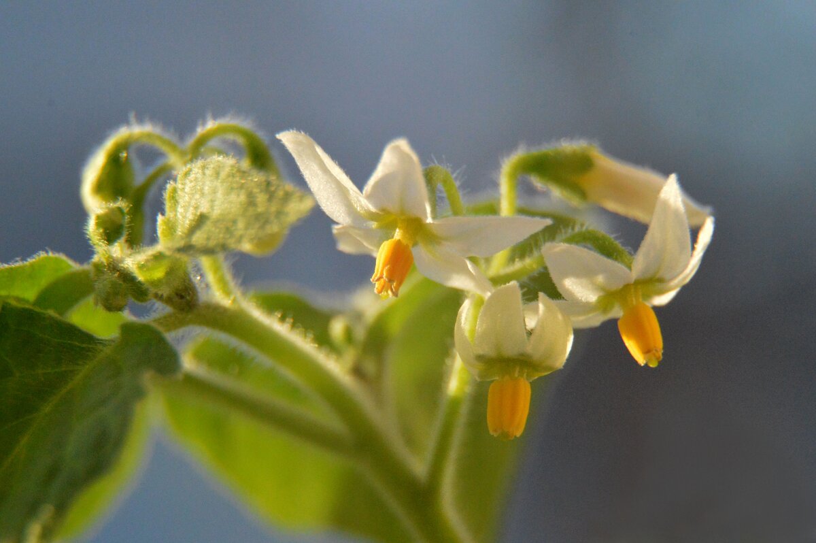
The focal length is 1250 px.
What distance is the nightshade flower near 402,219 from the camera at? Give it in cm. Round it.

Approx. 5 centimetres.

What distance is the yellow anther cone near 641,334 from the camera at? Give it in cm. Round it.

Approx. 5 centimetres.

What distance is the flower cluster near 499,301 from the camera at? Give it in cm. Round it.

Approx. 5 centimetres.

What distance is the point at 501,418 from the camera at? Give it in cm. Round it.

Approx. 5 centimetres.

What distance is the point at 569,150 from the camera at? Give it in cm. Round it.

Approx. 6 centimetres.

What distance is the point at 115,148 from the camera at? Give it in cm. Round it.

Approx. 6 centimetres.

